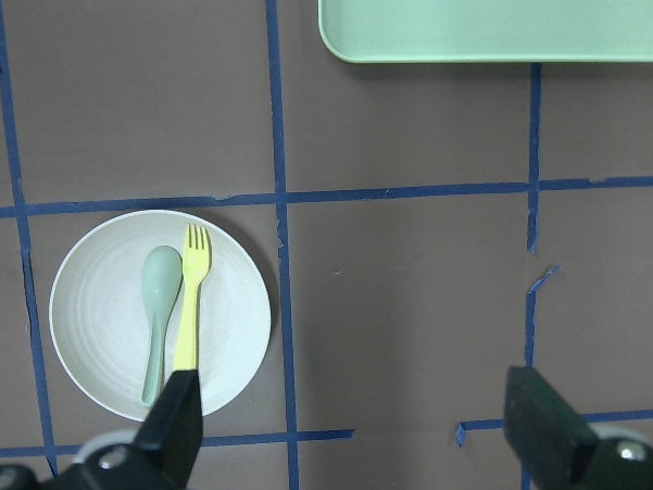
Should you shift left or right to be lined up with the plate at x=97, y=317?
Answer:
left
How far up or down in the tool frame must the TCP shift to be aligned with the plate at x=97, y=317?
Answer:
Down: 80 millimetres.
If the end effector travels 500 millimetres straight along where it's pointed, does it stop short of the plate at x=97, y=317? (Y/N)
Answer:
N.
